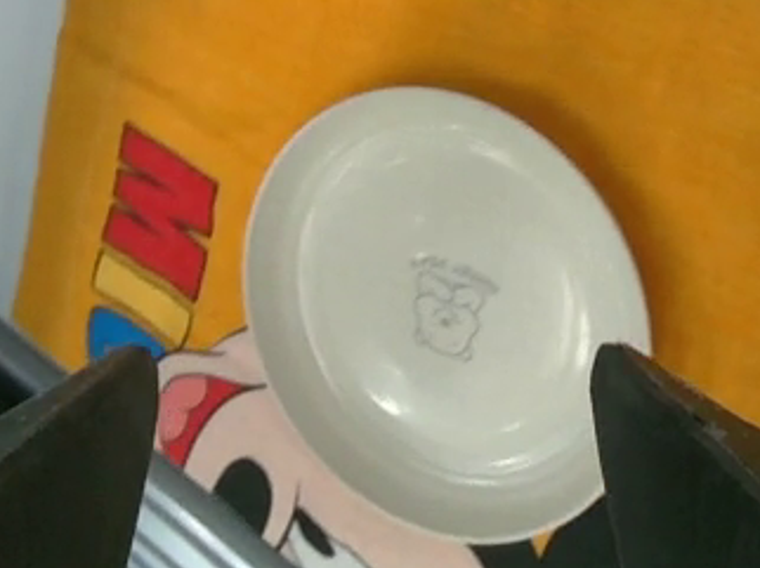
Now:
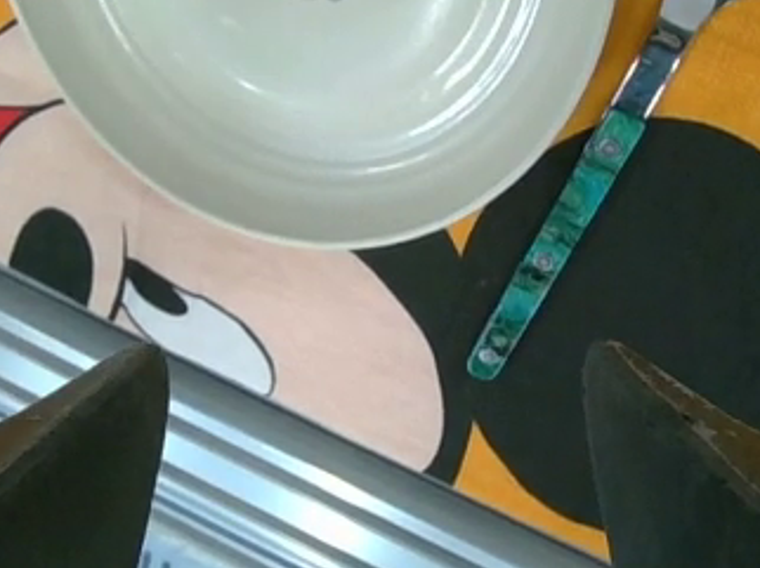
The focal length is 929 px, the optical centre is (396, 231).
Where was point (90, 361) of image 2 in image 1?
out of view
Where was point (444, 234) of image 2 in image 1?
[529, 544]
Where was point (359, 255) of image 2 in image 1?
[472, 548]
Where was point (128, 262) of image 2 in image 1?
[297, 510]
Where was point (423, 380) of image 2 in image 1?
out of view
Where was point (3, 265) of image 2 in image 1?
[208, 490]
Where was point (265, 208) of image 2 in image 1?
[398, 496]
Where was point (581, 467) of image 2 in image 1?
out of view
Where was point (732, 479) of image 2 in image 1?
on the gripper
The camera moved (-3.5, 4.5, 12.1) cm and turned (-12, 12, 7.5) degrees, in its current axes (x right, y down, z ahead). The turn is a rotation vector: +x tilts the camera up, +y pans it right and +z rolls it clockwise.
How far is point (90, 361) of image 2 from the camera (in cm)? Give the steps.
Same point in image 1: out of view, so can't triangulate
Depth ≈ 41.3 cm
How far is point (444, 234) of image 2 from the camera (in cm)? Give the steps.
Same point in image 1: (529, 544)
Lens distortion: small
Without the rotation = (529, 544) rotated by (12, -12, -7.5) degrees = (357, 330)
Shift in y = 330 − 234 = 96 px
Pixels from centre = 330 − 231 = 99 px
Depth = (focal length × move down − pixels from centre × move ahead) ÷ shift = (929 × 4.5 − 99 × 12.1) ÷ 96 = (4180.5 − 1197.9) ÷ 96 = 2982.6 ÷ 96 = 31.1 cm
